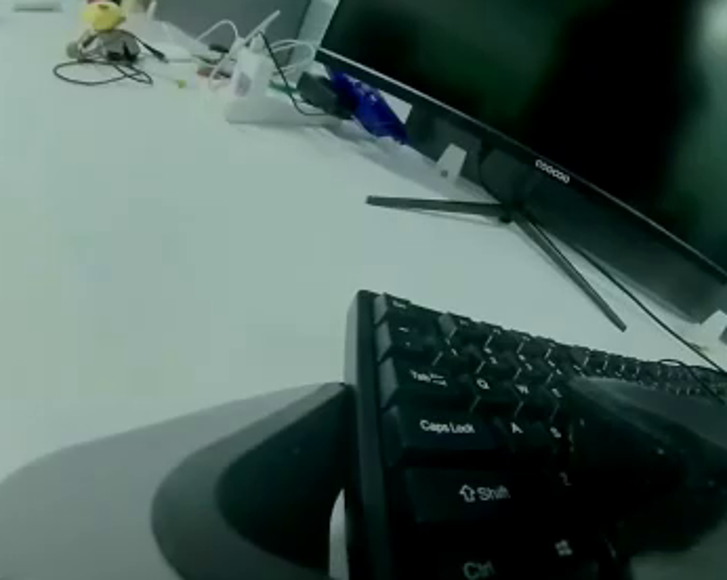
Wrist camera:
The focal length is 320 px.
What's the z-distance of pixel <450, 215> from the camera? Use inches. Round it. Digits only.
15

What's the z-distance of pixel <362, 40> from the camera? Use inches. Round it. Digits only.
11

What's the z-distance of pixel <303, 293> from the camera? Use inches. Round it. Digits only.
9

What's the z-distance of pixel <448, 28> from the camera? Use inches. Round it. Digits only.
10

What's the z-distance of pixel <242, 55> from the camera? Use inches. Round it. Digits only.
13

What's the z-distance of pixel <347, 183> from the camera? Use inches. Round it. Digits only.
14

